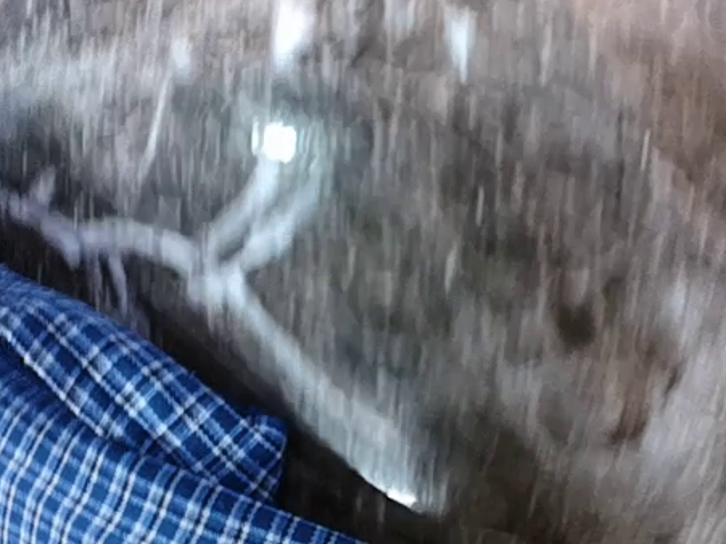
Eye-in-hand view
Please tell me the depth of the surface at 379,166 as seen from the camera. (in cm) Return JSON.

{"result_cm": 8.9}

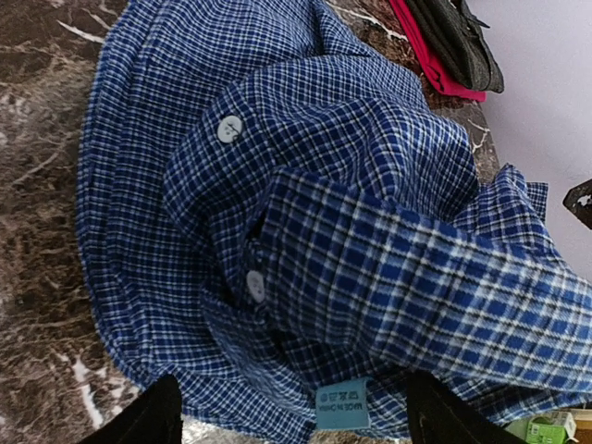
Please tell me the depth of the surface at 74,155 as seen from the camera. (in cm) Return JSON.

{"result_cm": 13.9}

